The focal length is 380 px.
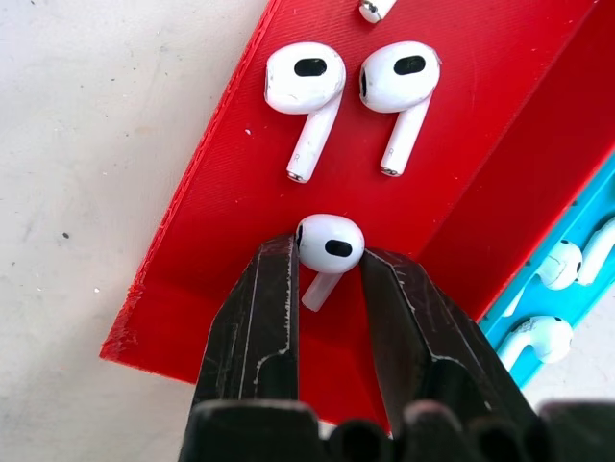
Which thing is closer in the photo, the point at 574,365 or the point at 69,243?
the point at 69,243

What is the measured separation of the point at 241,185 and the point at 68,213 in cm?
4.5

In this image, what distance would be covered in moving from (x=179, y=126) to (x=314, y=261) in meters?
0.05

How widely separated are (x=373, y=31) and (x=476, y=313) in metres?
0.07

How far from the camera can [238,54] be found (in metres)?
0.09

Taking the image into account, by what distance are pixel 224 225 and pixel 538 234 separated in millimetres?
76

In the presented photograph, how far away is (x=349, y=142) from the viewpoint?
9.8cm

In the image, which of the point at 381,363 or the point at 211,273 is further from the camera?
the point at 211,273

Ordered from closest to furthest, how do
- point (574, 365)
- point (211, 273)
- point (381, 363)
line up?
point (381, 363) < point (211, 273) < point (574, 365)

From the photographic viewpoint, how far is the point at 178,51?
88mm

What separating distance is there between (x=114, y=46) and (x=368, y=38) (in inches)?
2.32

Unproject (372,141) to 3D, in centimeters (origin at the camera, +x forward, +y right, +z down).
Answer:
(9.9, 1.8, -2.3)

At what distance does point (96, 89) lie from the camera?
3.48 inches

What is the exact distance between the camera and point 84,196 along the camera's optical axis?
95mm

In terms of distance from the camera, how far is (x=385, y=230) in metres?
0.11

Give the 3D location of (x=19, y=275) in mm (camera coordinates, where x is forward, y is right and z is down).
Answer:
(99, -75, 12)

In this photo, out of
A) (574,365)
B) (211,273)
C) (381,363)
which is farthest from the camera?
(574,365)

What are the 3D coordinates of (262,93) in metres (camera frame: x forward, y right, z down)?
(0.091, -0.010, -0.033)

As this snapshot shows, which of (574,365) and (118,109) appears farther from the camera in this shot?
(574,365)

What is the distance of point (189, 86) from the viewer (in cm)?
9.1

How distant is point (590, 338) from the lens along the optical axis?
0.14 m

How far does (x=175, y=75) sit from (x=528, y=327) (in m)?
0.13

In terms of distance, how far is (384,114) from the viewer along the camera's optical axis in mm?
96
